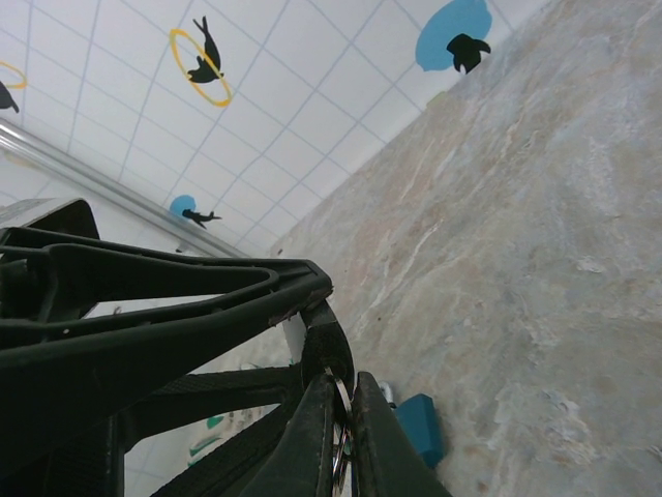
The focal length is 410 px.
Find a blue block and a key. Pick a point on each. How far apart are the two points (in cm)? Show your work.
Blue block: at (422, 427), depth ~ 21.2 cm
Key: at (339, 391), depth ~ 8.8 cm
Gap in the image plane ~ 7.7 cm
Depth gap = 21.2 - 8.8 = 12.4 cm
Straight-line distance = sqrt(gap in the image plane**2 + depth gap**2) = sqrt(7.7**2 + 12.4**2) = 14.6 cm
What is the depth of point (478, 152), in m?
0.327
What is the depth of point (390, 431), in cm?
6.6
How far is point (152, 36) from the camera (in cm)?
50.7
